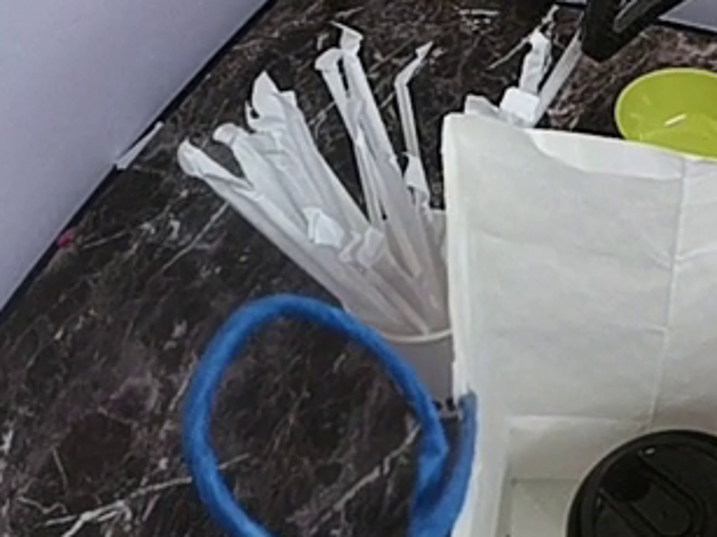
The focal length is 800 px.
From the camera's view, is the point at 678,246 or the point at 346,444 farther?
the point at 346,444

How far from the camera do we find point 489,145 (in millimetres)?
240

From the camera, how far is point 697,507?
285 millimetres

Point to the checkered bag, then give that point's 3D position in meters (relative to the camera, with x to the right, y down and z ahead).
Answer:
(715,246), at (0.117, -0.009, 0.247)

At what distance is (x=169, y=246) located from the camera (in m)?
0.641

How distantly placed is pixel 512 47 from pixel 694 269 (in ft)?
1.614

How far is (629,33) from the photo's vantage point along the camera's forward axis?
31.1cm

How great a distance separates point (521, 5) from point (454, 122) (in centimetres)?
13.5

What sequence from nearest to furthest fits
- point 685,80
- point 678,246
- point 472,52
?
point 678,246
point 685,80
point 472,52

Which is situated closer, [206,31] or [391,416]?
[391,416]

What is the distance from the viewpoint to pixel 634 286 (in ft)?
0.892

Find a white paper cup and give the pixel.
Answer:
[428,360]

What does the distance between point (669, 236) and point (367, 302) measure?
179 millimetres

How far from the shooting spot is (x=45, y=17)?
0.632m

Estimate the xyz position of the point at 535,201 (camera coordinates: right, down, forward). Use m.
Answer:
(0.056, -0.022, 0.250)

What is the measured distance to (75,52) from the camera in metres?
0.670

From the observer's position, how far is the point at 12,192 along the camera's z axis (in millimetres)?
649

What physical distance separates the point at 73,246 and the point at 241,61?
0.254 metres

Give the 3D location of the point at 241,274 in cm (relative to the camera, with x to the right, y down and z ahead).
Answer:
(-8.8, 0.4, 60.3)
